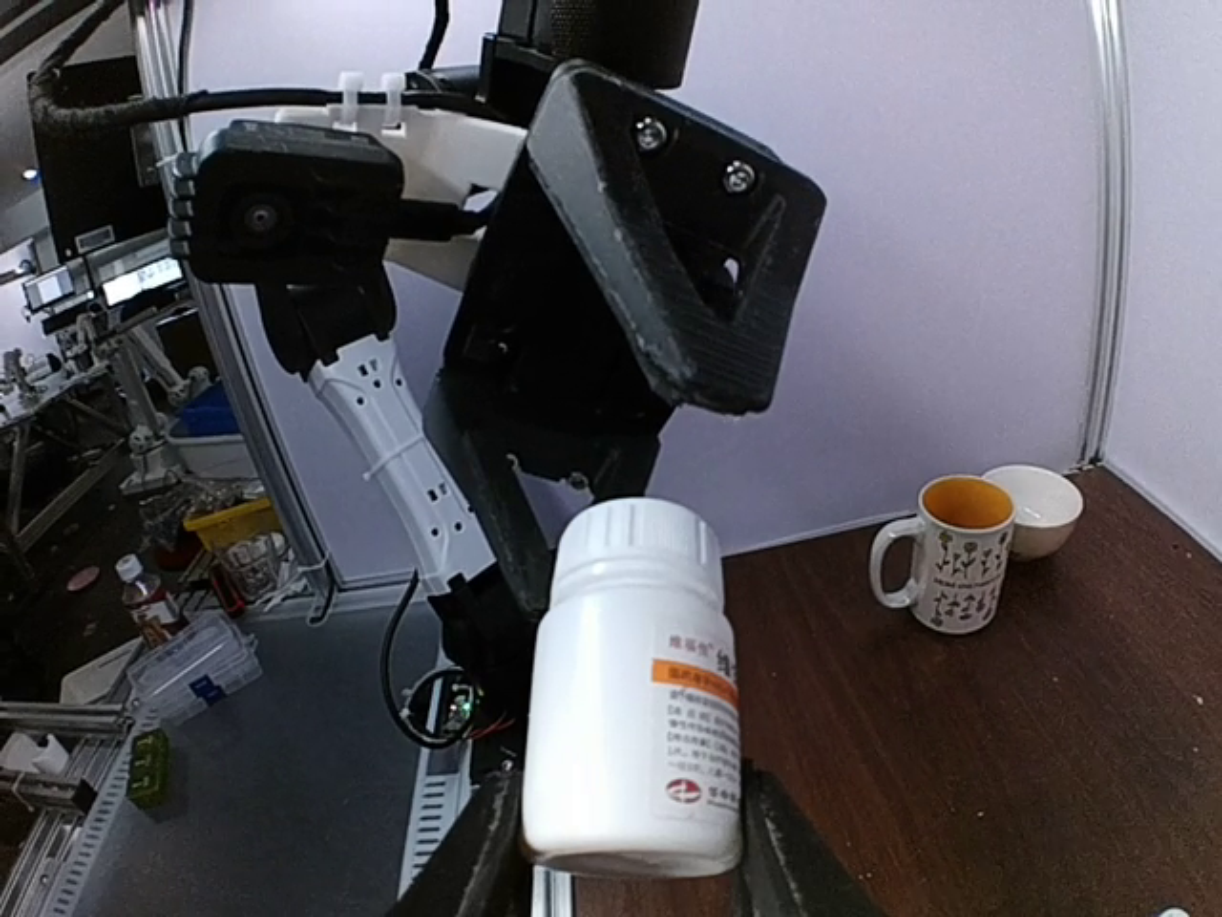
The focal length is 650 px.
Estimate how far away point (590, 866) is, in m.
0.075
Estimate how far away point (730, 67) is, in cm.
52.1
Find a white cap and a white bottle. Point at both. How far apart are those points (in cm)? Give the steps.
White cap: at (617, 530), depth ≈ 10.3 cm
White bottle: at (631, 793), depth ≈ 7.1 cm
Gap in the image plane ≈ 2.9 cm
Depth gap = 10.3 − 7.1 = 3.2 cm
Straight-line distance = √(gap in the image plane² + depth gap²) = √(2.9² + 3.2²) = 4.3 cm
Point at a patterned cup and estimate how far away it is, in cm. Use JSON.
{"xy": [961, 574], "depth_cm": 47.8}
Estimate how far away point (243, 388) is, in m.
0.606
